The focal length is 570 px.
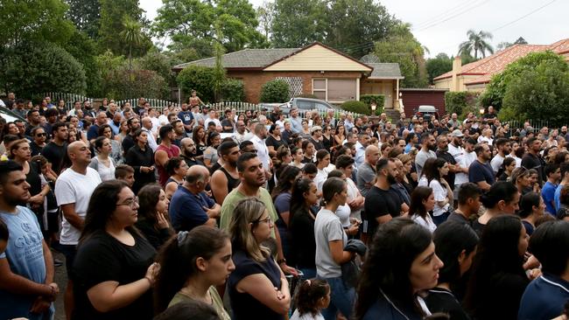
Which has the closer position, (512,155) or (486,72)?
(512,155)

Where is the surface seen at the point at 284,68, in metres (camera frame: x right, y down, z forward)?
(-0.03, -6.17, 38.47)

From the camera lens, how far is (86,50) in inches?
1329

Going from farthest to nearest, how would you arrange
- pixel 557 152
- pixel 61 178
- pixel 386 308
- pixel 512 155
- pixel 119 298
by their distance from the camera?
pixel 512 155 > pixel 557 152 > pixel 61 178 > pixel 119 298 > pixel 386 308

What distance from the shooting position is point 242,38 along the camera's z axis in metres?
60.7

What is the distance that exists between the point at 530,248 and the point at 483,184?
227 inches

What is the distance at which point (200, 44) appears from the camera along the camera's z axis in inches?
2355

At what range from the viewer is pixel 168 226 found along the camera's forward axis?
513cm

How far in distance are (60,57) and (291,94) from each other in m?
15.2

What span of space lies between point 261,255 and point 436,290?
1.28 meters

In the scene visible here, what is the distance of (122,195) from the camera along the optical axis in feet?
13.4

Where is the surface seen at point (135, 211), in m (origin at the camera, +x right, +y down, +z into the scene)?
(-1.08, 0.37, 4.13)

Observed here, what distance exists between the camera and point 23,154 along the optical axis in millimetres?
6746

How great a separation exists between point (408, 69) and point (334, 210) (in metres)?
58.3

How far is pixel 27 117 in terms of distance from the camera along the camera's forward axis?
12977mm

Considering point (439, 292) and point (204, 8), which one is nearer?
point (439, 292)

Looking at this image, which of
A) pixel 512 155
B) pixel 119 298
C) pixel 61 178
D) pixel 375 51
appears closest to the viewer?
pixel 119 298

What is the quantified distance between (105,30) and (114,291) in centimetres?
6689

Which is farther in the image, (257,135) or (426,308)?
(257,135)

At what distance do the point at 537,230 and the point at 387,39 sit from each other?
71267 mm

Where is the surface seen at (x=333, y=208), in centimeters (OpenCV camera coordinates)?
(50, 49, 575)

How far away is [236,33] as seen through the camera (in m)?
60.4

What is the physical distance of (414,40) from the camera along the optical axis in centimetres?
7188
